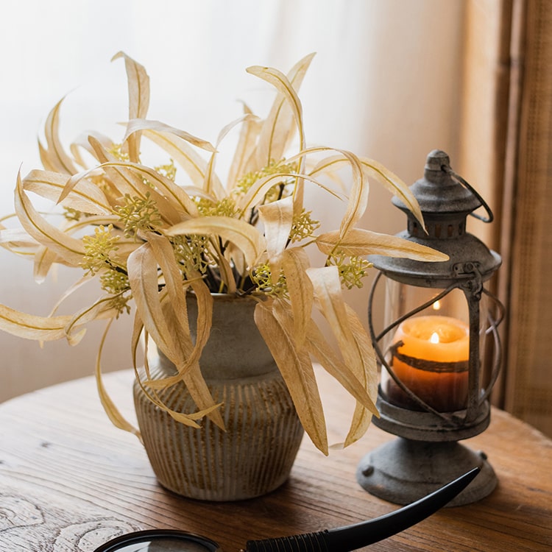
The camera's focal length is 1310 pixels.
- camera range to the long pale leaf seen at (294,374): 103.3 cm
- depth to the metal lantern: 115.5 cm
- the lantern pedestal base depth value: 117.4 cm
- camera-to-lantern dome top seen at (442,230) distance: 113.6 cm
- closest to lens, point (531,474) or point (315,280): point (315,280)
